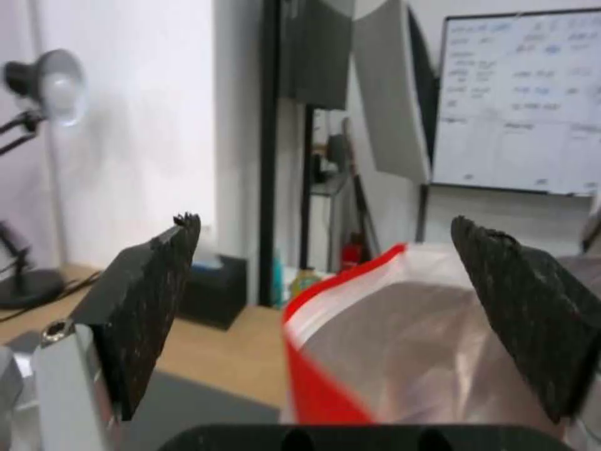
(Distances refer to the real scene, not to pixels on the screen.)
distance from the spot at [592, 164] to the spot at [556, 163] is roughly 0.24 meters
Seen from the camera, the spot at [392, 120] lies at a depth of 1.62 meters.
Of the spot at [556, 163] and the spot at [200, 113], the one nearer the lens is the spot at [200, 113].
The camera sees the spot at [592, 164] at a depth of 2.28 meters.
